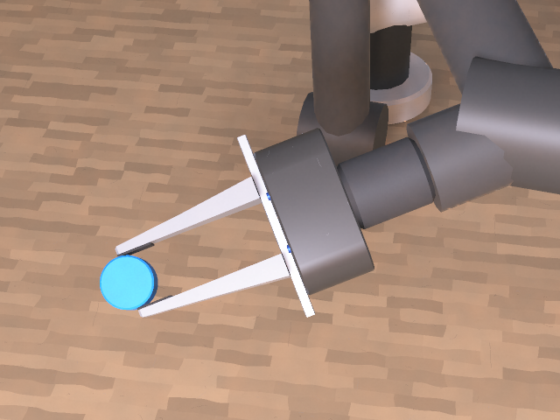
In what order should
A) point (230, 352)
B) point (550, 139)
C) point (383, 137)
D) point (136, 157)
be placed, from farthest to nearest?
point (136, 157) → point (383, 137) → point (230, 352) → point (550, 139)

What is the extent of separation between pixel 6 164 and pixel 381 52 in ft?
1.481

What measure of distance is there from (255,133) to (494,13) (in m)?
0.735

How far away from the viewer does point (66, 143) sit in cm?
150.9

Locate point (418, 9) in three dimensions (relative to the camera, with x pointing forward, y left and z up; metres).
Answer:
(1.465, -0.158, 0.228)

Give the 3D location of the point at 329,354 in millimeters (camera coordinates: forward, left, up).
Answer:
(1236, -47, -139)

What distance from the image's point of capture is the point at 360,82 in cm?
127.2

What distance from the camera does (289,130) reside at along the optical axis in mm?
1527

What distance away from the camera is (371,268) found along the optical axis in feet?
2.547

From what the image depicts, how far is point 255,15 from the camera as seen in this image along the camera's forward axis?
173.8cm

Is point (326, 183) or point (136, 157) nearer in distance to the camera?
point (326, 183)

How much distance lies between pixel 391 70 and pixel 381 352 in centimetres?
41.2

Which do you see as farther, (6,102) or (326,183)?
(6,102)

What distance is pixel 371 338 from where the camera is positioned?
1254 mm

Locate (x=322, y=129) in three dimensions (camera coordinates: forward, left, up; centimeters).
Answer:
(132.2, -4.4, 8.3)

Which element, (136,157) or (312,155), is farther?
(136,157)

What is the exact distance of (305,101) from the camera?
1336 millimetres

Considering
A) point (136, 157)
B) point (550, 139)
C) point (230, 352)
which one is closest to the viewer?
point (550, 139)

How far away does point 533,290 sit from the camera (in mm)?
1306

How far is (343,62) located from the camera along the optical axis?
4.082ft

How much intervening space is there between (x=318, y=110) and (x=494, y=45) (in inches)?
20.73

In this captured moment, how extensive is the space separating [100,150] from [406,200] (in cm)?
78.2

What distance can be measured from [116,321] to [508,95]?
620 mm
